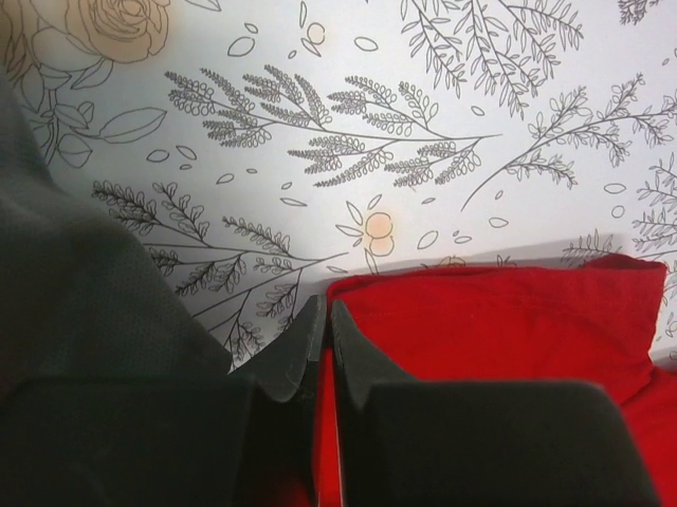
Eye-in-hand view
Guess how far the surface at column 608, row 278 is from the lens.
17 cm from the camera.
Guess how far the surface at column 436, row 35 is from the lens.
14 cm from the camera.
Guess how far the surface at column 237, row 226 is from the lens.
14 cm from the camera.
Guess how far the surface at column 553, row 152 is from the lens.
16 cm from the camera.
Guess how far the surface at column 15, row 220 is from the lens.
8 cm from the camera.
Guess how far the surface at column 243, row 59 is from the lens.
13 cm from the camera.
